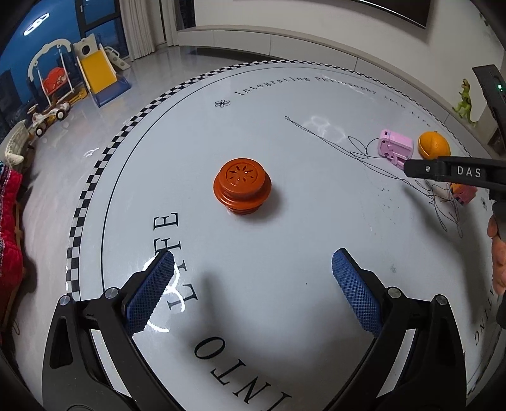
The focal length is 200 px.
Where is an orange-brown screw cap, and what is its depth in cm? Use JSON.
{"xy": [242, 185], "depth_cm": 13.7}
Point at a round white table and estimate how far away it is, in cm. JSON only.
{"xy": [285, 152], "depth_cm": 20.3}
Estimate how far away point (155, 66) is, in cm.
162.5
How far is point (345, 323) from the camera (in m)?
0.111
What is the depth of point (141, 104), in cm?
108.6
